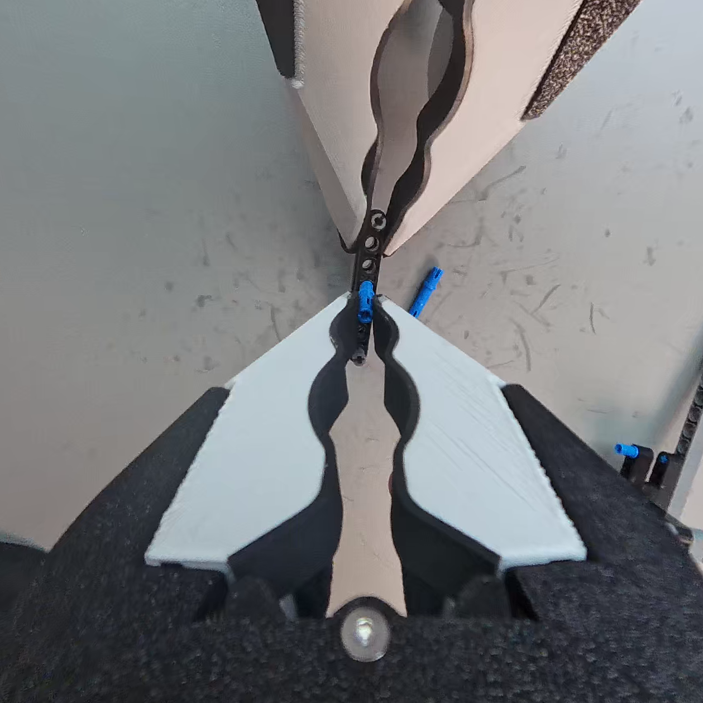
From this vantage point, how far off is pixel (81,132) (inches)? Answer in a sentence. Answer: In camera coordinates, pixel (81,132) has a depth of 6.8 in.
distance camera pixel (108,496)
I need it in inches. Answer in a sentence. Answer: Looking through the camera, pixel (108,496) is about 2.9 in away.
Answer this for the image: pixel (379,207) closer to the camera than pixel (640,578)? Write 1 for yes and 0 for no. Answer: 0
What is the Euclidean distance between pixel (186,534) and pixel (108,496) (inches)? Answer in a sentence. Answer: The estimated distance from pixel (108,496) to pixel (186,534) is 0.6 in.
